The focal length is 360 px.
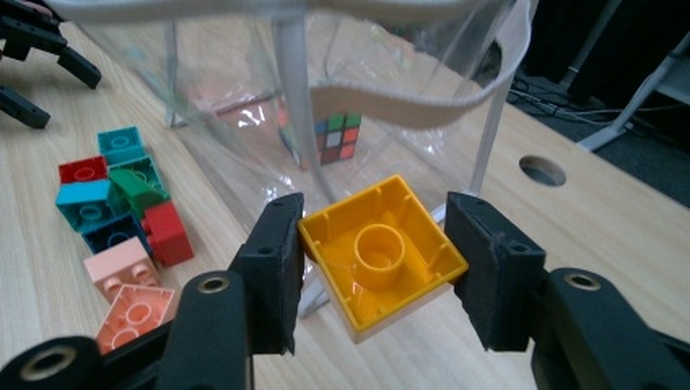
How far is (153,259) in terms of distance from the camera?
0.253 metres

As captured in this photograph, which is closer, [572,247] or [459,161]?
[572,247]

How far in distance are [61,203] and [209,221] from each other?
3.80 inches

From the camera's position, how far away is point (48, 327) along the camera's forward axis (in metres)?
0.214

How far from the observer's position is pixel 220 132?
1.176 feet

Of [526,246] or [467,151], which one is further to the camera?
[467,151]

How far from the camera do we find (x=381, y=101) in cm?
14.5

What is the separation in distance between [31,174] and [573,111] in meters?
2.081

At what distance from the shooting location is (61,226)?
0.864ft

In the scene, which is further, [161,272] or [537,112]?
[537,112]

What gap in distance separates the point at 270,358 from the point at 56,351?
180 millimetres

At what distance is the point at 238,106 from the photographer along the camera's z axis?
0.392 meters

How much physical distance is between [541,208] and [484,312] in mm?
301

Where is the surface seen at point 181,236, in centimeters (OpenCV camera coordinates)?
(-10.9, 2.8, 23.7)

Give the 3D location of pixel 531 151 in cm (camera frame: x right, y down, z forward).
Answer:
(21.0, -4.8, 39.7)

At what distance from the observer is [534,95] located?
1.844m

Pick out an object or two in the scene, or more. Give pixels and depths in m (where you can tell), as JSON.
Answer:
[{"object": "clear bag", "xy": [326, 98]}, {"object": "colour cube", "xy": [331, 137], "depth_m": 0.320}, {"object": "orange block", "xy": [383, 254], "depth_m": 0.104}]

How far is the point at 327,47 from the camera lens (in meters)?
0.424
